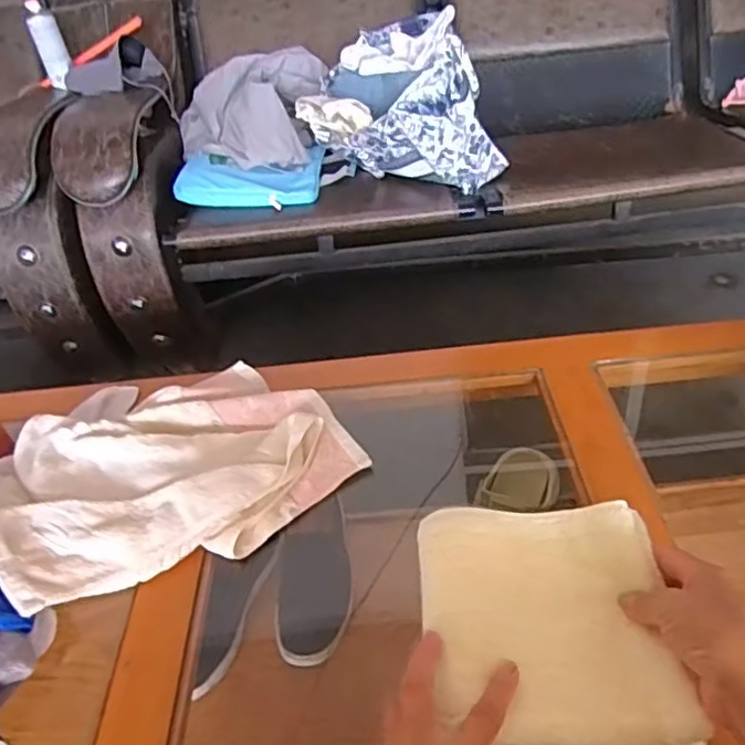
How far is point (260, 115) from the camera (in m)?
1.28
